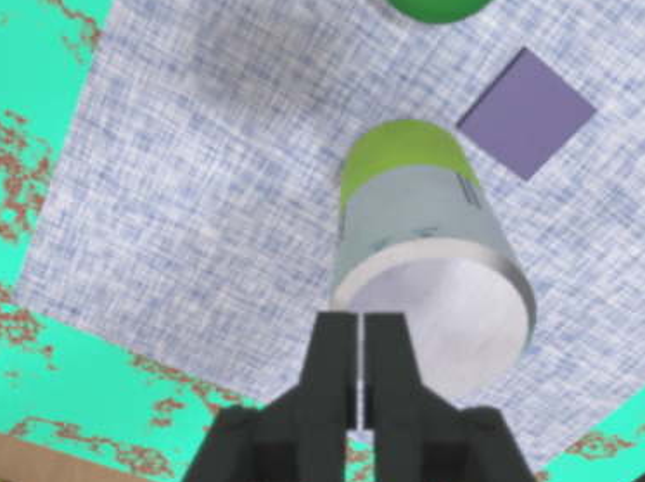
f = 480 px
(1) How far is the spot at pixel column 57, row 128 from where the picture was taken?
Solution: 25 centimeters
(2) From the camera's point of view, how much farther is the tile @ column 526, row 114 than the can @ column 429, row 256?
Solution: 9 centimeters
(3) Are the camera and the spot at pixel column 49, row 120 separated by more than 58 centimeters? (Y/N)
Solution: N
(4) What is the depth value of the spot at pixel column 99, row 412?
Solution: 37 centimeters
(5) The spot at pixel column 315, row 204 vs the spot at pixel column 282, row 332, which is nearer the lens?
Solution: The spot at pixel column 315, row 204
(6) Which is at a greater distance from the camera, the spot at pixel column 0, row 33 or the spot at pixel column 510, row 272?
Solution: The spot at pixel column 0, row 33
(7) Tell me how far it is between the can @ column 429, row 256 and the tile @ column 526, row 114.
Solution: 13 centimeters
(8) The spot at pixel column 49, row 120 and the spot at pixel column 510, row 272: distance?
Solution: 23 centimeters
